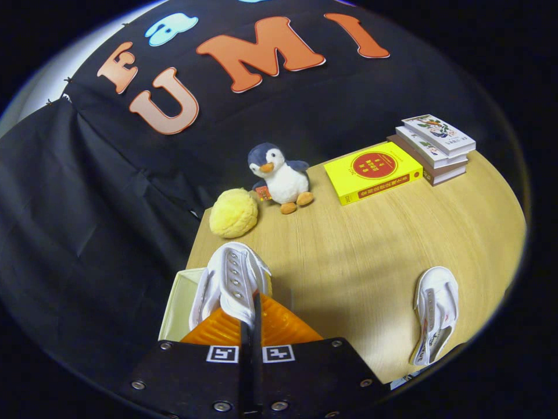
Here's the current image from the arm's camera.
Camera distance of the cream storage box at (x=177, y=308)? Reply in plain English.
Approximately 0.282 m.
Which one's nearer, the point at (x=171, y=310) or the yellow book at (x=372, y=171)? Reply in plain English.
Going with the point at (x=171, y=310).
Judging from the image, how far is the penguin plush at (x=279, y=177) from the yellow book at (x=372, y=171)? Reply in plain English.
Roughly 0.270 m.
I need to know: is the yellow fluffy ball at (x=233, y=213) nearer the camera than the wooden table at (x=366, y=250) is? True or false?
false
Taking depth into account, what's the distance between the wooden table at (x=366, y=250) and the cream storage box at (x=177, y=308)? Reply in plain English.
Roughly 0.415 m.
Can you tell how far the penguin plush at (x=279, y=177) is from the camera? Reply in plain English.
Looks like 0.528 m.
